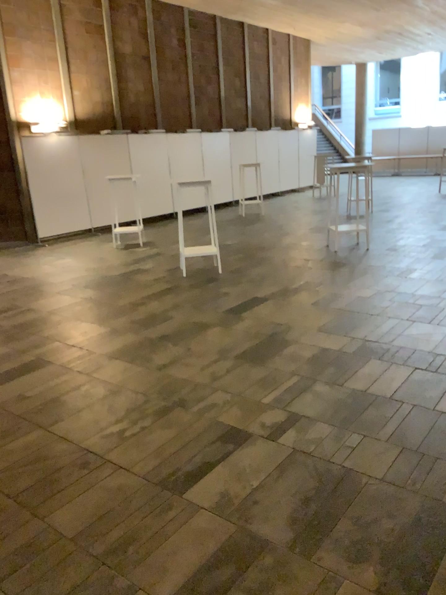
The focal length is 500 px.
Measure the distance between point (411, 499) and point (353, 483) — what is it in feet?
0.82

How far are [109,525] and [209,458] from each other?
1.98 ft

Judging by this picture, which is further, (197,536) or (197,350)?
(197,350)

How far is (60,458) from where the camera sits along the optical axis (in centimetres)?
258

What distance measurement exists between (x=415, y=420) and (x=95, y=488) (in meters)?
1.70

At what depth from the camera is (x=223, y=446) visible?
2602 mm

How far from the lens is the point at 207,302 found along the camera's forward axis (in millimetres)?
4926

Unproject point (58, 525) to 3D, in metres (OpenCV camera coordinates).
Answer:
(-0.70, 0.99, 2.11)

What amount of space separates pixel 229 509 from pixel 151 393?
1213 millimetres

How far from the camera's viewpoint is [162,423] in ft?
9.36

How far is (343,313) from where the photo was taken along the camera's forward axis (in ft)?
14.3

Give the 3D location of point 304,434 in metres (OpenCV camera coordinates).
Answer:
(0.44, 0.77, 2.65)

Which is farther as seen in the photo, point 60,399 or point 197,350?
point 197,350

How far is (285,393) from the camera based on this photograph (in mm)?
3105

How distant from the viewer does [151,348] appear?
391 centimetres

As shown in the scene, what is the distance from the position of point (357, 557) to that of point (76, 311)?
147 inches

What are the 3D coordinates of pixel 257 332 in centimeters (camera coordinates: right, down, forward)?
(29, 34, 409)

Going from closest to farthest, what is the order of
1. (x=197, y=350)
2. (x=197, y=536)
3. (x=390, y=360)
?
(x=197, y=536), (x=390, y=360), (x=197, y=350)

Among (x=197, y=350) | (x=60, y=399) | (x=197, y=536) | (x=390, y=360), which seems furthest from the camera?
(x=197, y=350)

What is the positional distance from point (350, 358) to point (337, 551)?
177cm

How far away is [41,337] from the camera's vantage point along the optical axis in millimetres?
4336

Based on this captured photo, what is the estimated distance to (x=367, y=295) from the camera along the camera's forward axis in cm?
477

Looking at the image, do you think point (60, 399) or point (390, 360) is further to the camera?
point (390, 360)
